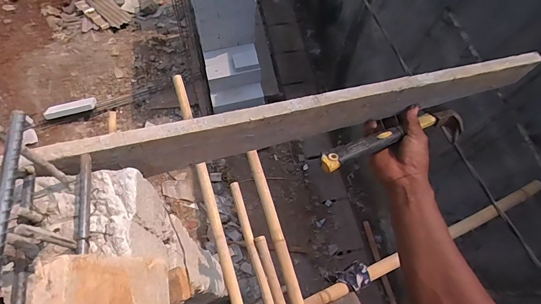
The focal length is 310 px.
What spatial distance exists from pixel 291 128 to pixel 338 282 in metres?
1.209

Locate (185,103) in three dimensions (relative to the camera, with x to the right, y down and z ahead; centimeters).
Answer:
(-41.7, -23.4, 148.0)

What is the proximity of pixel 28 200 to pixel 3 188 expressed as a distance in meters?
0.113

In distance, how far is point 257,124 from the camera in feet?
1.267

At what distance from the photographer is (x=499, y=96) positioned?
75.59 inches

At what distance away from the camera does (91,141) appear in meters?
0.328

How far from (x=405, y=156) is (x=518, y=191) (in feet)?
6.012

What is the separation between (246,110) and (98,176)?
182 millimetres

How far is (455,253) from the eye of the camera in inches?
16.26

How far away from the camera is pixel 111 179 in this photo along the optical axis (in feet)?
1.050

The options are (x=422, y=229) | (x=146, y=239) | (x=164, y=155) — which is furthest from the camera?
(x=422, y=229)

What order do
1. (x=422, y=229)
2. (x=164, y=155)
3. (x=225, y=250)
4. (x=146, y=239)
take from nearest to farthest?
(x=146, y=239) < (x=164, y=155) < (x=422, y=229) < (x=225, y=250)

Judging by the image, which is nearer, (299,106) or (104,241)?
(104,241)

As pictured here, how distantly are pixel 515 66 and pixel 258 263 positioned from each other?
119.9 centimetres

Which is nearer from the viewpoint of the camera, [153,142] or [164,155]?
[153,142]

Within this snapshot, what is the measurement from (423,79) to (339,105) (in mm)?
127

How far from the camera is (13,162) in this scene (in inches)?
8.01

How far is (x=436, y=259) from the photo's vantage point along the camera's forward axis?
0.406 meters

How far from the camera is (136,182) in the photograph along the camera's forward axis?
321mm

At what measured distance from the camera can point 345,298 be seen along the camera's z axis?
1289 millimetres

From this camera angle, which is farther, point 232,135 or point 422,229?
point 422,229

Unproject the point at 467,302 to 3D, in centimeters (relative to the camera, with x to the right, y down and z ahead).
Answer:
(22.7, 17.5, 37.5)

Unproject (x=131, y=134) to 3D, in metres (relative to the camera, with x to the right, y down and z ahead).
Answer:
(-0.159, -0.020, 0.343)
